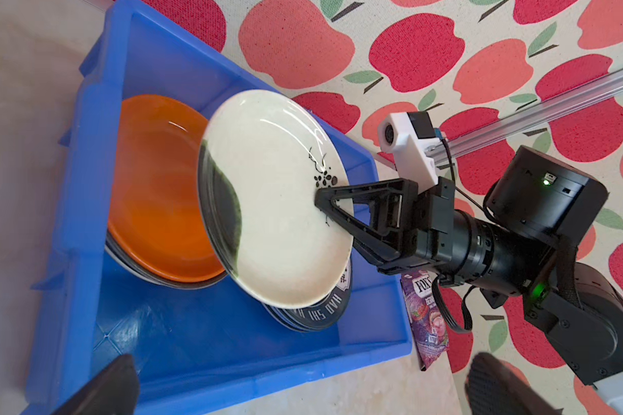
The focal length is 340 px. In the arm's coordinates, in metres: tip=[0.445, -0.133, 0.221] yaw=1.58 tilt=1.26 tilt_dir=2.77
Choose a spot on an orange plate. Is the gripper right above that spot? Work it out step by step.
Orange plate: at (154, 216)
Spot straight below the gripper: (37, 407)
Gap right in the picture ≈ 0.025 m
Gap up in the picture ≈ 0.119 m
Picture right, in the arm's axes = (cos(yaw), sin(yaw)) = (cos(1.58), sin(1.58)) = (-0.009, 1.000)
Picture up, in the arm's axes = (-sin(yaw), cos(yaw)) = (-1.000, -0.009)
Move = gap right × picture right + gap up × picture up = 0.025 × (-0.009, 1.000) + 0.119 × (-1.000, -0.009) = (-0.119, 0.024) m
Target = tip + move = (0.445, -0.133) + (-0.119, 0.024) = (0.326, -0.109) m
Distance to move = √((-0.119)² + 0.024²) = 0.121 m
Lined up (within 0.02 m)? 0.121 ≥ 0.02, so no
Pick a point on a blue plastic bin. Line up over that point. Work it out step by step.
Blue plastic bin: at (215, 355)
Spot straight below the gripper: (37, 407)
Gap right in the picture ≈ 0.119 m
Gap up in the picture ≈ 0.040 m
Picture right, in the arm's axes = (cos(yaw), sin(yaw)) = (cos(1.58), sin(1.58)) = (-0.009, 1.000)
Picture up, in the arm's axes = (-sin(yaw), cos(yaw)) = (-1.000, -0.009)
Move = gap right × picture right + gap up × picture up = 0.119 × (-0.009, 1.000) + 0.040 × (-1.000, -0.009) = (-0.041, 0.119) m
Target = tip + move = (0.445, -0.133) + (-0.041, 0.119) = (0.404, -0.014) m
Distance to move = √((-0.041)² + 0.119²) = 0.126 m
Lined up before the move (within 0.02 m)? 0.126 ≥ 0.02, so no
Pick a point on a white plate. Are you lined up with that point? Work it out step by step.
White plate: at (269, 157)
Spot straight below the gripper: (37, 407)
Gap right in the picture ≈ 0.061 m
Gap up in the picture ≈ 0.149 m
Picture right, in the arm's axes = (cos(yaw), sin(yaw)) = (cos(1.58), sin(1.58)) = (-0.009, 1.000)
Picture up, in the arm's axes = (-sin(yaw), cos(yaw)) = (-1.000, -0.009)
Move = gap right × picture right + gap up × picture up = 0.061 × (-0.009, 1.000) + 0.149 × (-1.000, -0.009) = (-0.150, 0.060) m
Target = tip + move = (0.445, -0.133) + (-0.150, 0.060) = (0.295, -0.073) m
Distance to move = √((-0.150)² + 0.060²) = 0.162 m
Lined up (within 0.02 m)? 0.162 ≥ 0.02, so no
